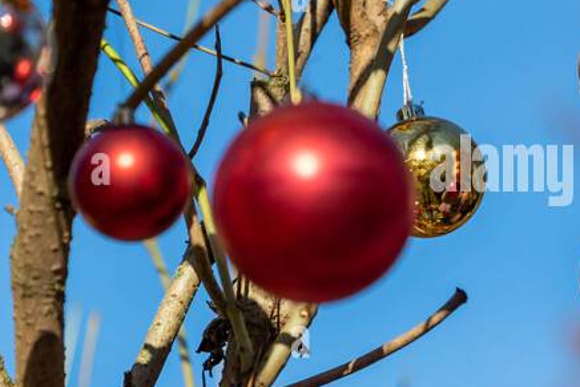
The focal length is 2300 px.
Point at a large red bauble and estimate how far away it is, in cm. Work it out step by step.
Pixel: (311, 201)
Edges: (254, 119), (367, 285)
Apparent span = sqrt((367 - 254)^2 + (285 - 119)^2) = 201 px
Actual span: about 6.1 cm
Distance = focal length * actual span / apparent span = 2300 * 6.1 / 201 = 69.8 cm
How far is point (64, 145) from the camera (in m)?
0.768
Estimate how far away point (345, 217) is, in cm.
68.9
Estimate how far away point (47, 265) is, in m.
0.776
